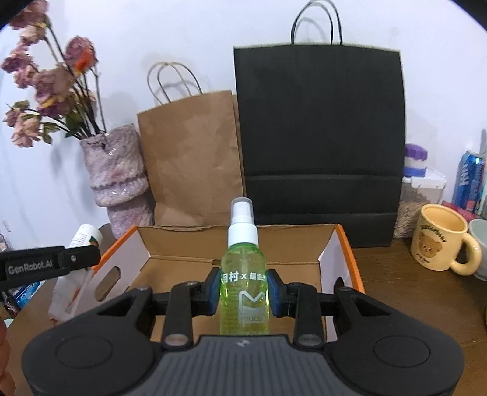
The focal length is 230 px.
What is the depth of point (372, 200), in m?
0.315
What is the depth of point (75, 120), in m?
0.317
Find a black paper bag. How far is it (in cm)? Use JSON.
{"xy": [322, 111], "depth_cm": 27.5}
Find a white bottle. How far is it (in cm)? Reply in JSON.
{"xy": [87, 233], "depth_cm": 17.8}
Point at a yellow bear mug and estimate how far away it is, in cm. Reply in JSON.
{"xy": [437, 233], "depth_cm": 24.6}
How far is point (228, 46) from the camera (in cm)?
33.2
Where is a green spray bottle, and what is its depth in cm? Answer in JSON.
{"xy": [244, 297], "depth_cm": 11.7}
